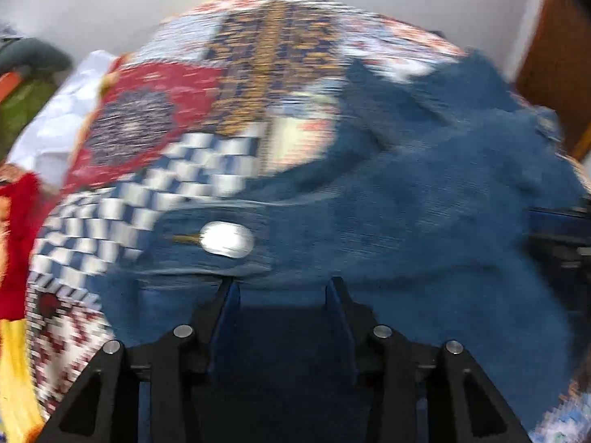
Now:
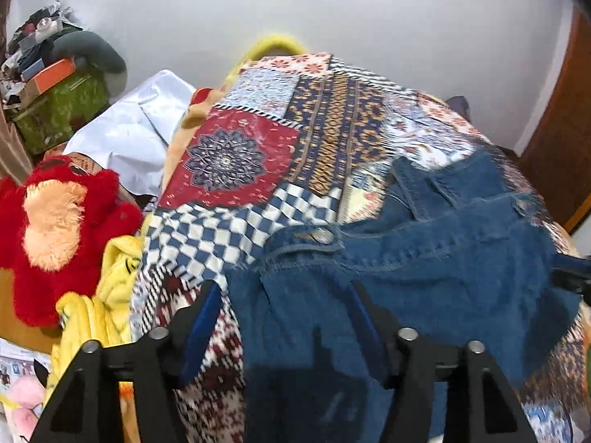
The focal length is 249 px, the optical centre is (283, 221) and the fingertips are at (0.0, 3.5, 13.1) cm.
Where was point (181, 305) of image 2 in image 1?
[66, 328]
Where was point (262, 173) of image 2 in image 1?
[172, 129]
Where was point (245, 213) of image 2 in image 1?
[122, 187]
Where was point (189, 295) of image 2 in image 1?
[72, 315]
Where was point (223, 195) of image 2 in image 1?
[119, 170]
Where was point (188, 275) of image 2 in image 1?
[67, 289]
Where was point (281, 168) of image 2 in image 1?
[196, 117]
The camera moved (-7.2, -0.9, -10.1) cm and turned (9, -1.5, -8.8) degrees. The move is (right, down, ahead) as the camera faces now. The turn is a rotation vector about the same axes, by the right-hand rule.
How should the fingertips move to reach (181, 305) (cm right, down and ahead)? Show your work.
In image 1: (66, 328)
Lens distortion: too large to triangulate
Depth by eye ≈ 21.1 cm
Right of the camera ≈ -9.6 cm
Down from the camera ≈ 7.9 cm
Offset = (right, down, depth) - fingertips = (-9.6, 7.9, 21.1) - (0.0, 3.5, 13.1) = (-9.6, 4.4, 8.0) cm
Between the fingers? no
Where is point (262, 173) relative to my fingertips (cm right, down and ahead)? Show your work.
In image 1: (172, 129)
Lens distortion: too large to triangulate
Depth by eye ≈ 36.0 cm
Right of the camera ≈ -3.1 cm
Down from the camera ≈ -7.1 cm
Offset = (right, down, depth) - fingertips = (-3.1, -7.1, 36.0) - (0.0, 3.5, 13.1) = (-3.1, -10.6, 22.9) cm
Between the fingers? no
